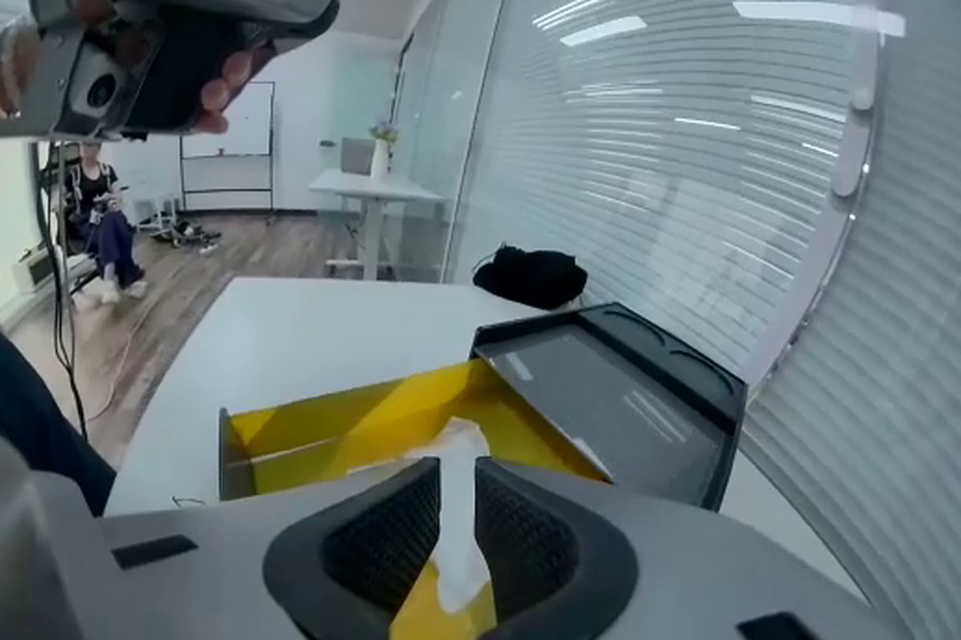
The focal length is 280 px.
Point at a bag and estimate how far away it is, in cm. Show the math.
Pixel: (537, 279)
Endpoints: (484, 263), (583, 288)
Size in the image = √((583 - 484)² + (288 - 263)²) = 102 px
Actual size ≈ 18.8 cm
Distance from the camera = focal length · actual size / size in the image = 280 · 18.8 / 102 = 51.6 cm
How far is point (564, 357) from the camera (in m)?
0.251
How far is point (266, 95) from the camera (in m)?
2.327
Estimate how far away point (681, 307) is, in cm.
35.6
